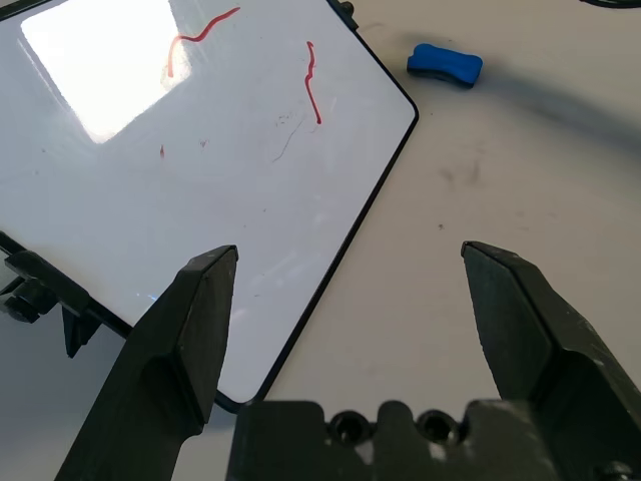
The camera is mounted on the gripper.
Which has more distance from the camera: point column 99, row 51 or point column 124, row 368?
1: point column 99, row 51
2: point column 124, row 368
1
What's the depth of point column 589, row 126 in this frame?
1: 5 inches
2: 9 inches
2
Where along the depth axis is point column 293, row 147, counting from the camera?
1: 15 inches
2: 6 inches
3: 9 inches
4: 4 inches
2
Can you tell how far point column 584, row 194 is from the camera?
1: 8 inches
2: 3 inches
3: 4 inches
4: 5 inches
1
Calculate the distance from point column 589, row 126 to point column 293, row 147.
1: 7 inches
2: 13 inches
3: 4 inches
1
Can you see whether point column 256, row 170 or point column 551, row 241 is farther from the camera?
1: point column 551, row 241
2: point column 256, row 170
1
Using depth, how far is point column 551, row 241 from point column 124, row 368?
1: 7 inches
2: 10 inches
1
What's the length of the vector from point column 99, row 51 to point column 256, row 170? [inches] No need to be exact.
2 inches
